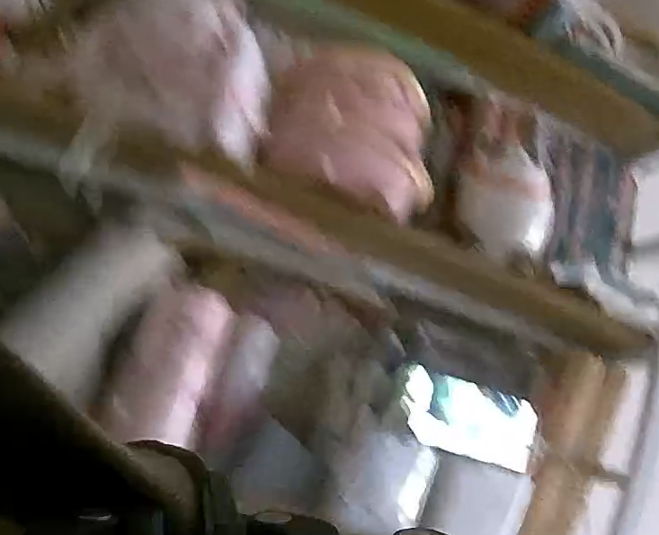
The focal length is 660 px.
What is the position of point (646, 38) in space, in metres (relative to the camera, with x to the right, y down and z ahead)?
(0.465, -0.324, 0.841)

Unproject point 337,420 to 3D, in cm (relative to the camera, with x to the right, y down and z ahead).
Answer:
(1.0, 14.6, 63.8)

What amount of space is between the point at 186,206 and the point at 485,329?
36.2cm

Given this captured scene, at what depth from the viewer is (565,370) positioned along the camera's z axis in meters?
0.79

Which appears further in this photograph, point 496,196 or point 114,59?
point 496,196

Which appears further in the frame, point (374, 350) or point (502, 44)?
point (502, 44)

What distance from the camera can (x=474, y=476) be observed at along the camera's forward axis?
2.134 feet

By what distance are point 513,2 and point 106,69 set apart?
19.18 inches

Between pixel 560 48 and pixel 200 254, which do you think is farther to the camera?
pixel 560 48

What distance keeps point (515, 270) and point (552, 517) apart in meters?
0.30

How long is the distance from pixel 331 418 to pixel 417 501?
0.12 m

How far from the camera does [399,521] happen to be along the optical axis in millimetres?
625

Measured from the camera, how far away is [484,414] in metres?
0.67

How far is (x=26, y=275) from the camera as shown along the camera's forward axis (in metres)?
0.61

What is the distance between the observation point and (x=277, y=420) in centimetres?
61.6

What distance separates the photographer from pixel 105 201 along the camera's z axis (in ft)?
2.06

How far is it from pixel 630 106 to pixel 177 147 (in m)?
0.59

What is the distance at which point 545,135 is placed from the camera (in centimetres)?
84.9

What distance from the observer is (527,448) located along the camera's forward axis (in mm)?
685

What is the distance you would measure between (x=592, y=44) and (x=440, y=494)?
56.6 cm

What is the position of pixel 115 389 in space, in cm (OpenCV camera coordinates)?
(-19.4, 11.2, 58.4)
